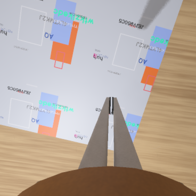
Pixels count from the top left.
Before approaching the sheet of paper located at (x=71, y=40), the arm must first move 4 centimetres to the left and 4 centimetres up.
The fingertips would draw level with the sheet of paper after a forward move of 7 centimetres.
